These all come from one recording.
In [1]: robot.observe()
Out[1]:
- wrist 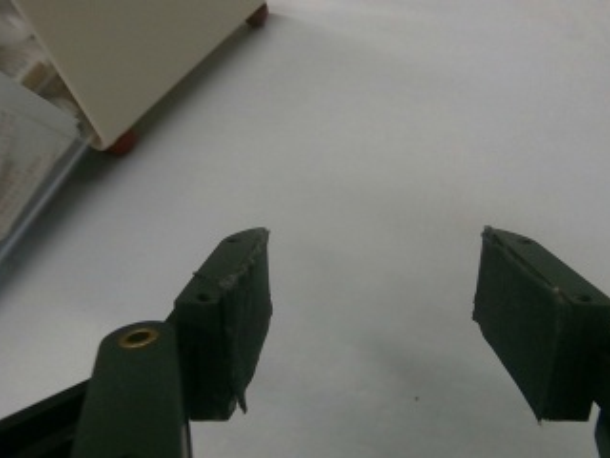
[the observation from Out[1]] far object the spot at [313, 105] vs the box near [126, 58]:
spot at [313, 105]
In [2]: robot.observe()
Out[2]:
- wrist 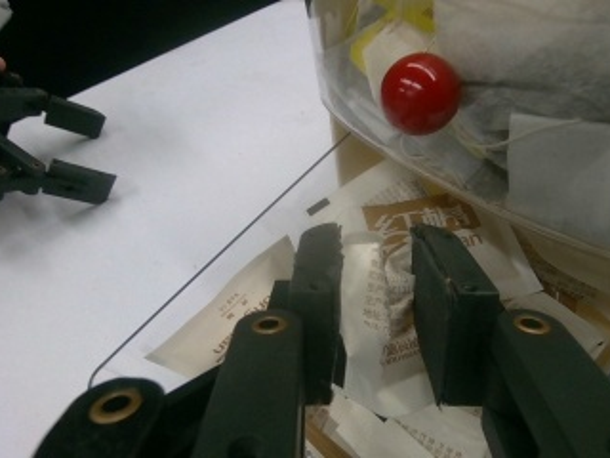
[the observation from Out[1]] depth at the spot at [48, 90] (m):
0.150
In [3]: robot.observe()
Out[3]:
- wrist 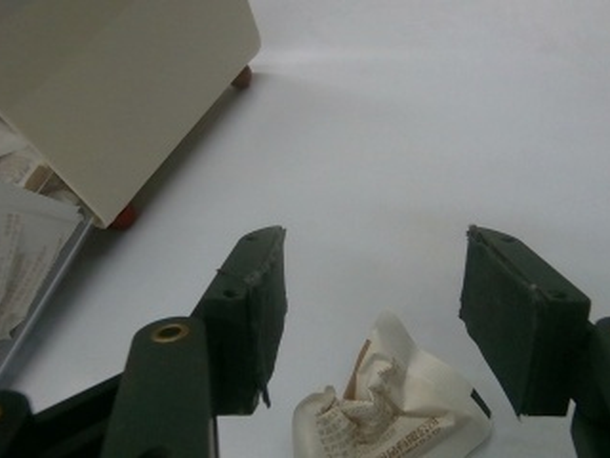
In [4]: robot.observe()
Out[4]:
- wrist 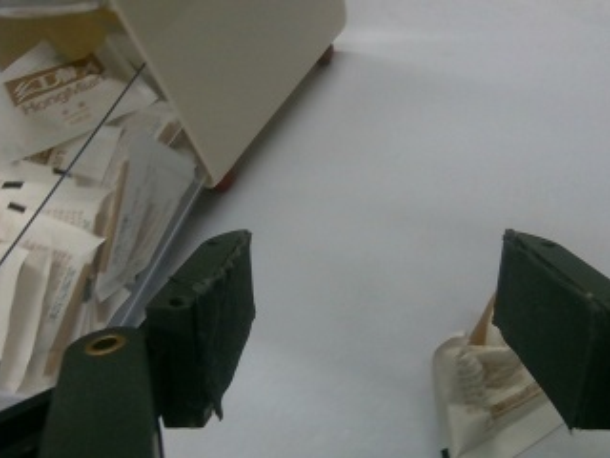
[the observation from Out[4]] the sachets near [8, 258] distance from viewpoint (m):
0.149
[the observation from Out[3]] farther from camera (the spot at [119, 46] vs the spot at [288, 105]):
spot at [288, 105]
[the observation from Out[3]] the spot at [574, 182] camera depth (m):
0.171
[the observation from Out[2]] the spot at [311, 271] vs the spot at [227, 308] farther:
spot at [227, 308]
